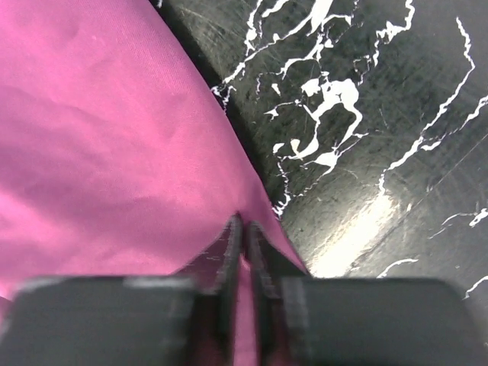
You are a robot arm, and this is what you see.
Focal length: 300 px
Query: Verify: TCP axis passes within 1 in of the cloth located at (126,169). Return JSON.
Result: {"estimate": false}
